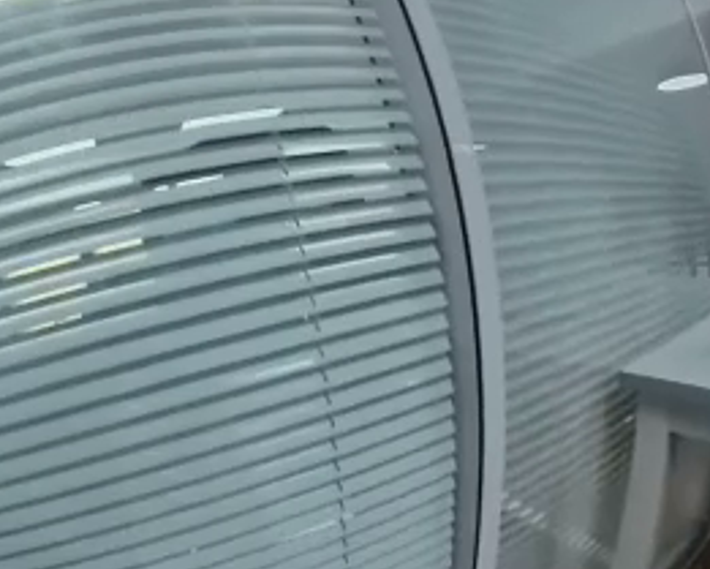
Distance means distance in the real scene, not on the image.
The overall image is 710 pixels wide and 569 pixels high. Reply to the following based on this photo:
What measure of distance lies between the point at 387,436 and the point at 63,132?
0.384m

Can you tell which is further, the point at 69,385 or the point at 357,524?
the point at 357,524

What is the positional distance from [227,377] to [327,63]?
0.946ft

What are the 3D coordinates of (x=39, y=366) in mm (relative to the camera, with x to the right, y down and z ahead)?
(-220, 49, 230)

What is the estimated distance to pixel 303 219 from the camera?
14.02 inches

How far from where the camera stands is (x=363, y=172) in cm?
38.8

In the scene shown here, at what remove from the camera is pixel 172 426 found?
284 mm

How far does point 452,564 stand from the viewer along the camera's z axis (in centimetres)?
45.7

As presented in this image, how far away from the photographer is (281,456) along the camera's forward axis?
335 mm

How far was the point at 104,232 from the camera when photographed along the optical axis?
0.875 feet

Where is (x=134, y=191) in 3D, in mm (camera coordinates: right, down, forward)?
(-155, -77, 281)

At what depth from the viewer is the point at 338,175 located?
0.377m

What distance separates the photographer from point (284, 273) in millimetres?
345

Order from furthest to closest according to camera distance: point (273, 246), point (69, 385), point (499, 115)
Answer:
point (499, 115), point (273, 246), point (69, 385)

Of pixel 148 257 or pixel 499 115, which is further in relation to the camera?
pixel 499 115

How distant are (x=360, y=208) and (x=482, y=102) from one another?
0.206 metres

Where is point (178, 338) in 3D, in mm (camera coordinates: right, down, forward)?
(-130, 38, 291)

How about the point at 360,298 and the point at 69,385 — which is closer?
the point at 69,385

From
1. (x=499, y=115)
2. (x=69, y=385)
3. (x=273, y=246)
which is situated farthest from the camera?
(x=499, y=115)

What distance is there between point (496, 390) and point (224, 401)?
305 millimetres

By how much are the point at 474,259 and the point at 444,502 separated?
25.7 centimetres

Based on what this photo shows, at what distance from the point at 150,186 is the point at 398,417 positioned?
302 mm

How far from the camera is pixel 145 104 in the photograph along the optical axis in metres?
0.292
